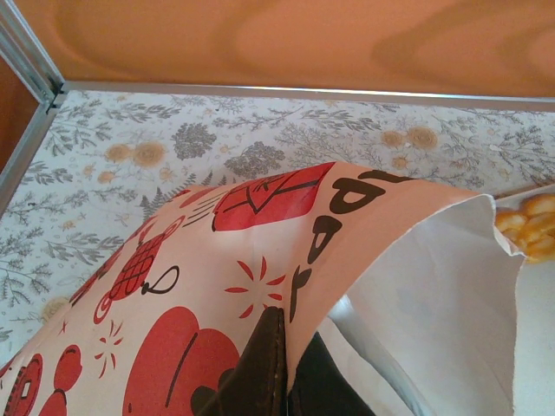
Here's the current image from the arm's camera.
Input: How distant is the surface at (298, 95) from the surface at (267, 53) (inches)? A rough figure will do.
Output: 3 inches
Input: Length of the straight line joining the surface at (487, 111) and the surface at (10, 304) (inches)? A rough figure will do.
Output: 25 inches
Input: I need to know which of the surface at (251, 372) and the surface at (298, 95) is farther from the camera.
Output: the surface at (298, 95)
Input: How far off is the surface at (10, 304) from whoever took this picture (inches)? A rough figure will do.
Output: 13 inches
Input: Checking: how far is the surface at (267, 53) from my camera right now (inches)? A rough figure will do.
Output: 19 inches
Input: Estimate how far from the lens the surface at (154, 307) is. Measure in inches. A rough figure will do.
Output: 6 inches
